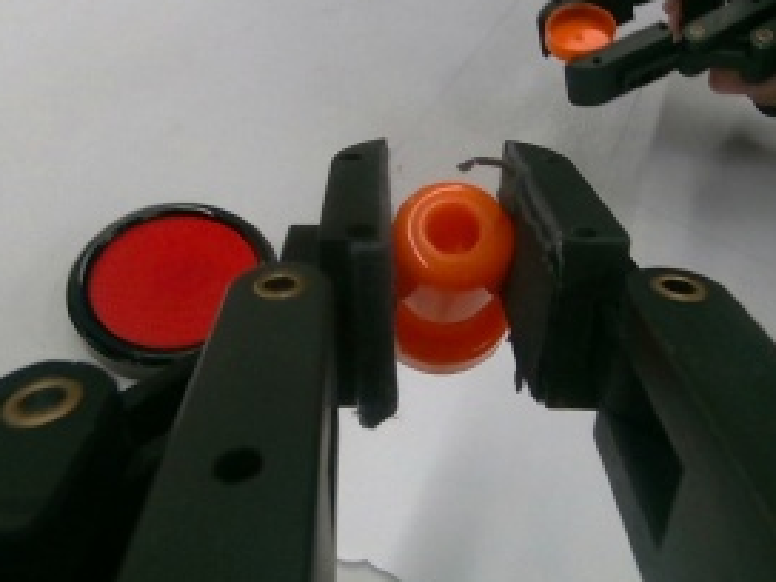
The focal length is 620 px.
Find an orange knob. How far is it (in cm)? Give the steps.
Position in the image: (449, 221)
Opposite edges: (453, 184), (453, 369)
Size in pixels = 369 - 184 = 185 px
True size ~ 3.0 cm
Distance from the camera = focal length * true size / size in pixels = 620 * 3.0 / 185 = 10.1 cm
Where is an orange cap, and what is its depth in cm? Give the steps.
Position in the image: (580, 24)
Opposite edges: (546, 31), (614, 31)
Size in pixels = 614 - 546 = 68 px
True size ~ 2.7 cm
Distance from the camera = focal length * true size / size in pixels = 620 * 2.7 / 68 = 24.6 cm
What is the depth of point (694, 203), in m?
0.297
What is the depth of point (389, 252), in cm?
7.8
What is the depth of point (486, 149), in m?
0.298
